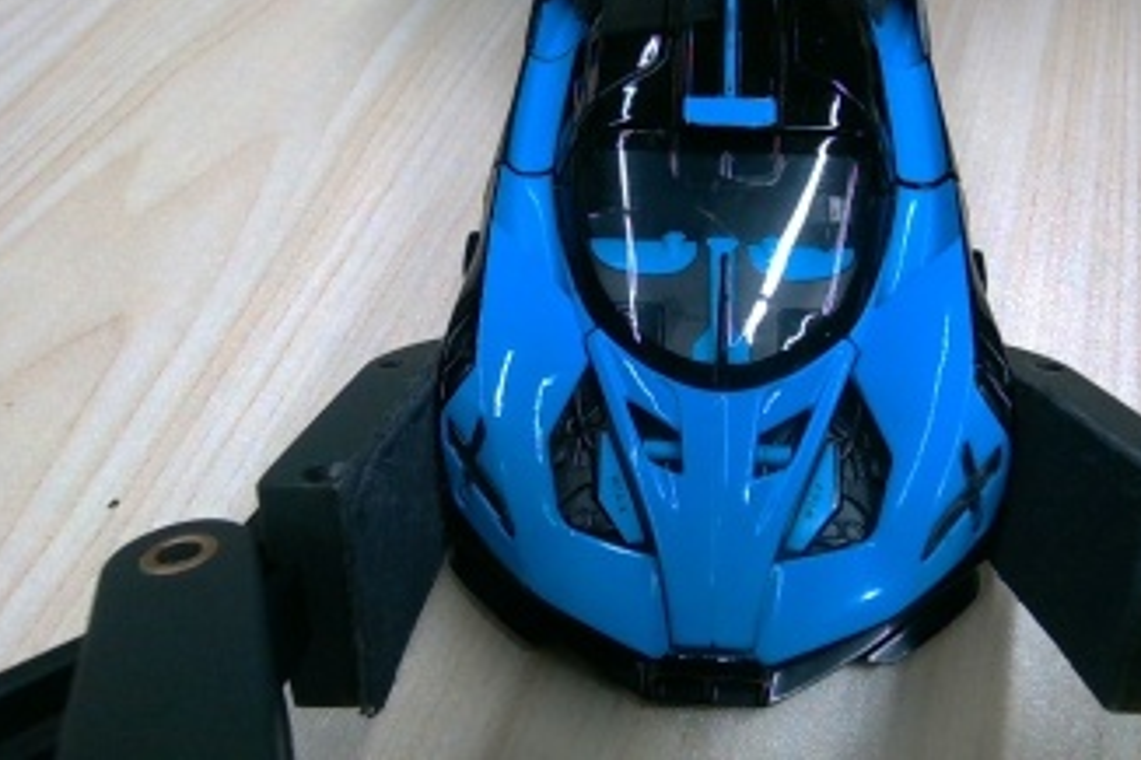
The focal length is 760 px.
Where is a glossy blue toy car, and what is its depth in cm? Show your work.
Pixel: (726, 408)
Endpoints: (456, 311), (988, 311)
Span in the image = 988 - 456 = 532 px
Physical span ≈ 5.9 cm
Distance = focal length × physical span / span in the image = 760 × 5.9 / 532 = 8.4 cm
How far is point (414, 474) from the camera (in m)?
0.08
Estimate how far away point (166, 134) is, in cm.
14.1
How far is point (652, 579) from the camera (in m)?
0.08
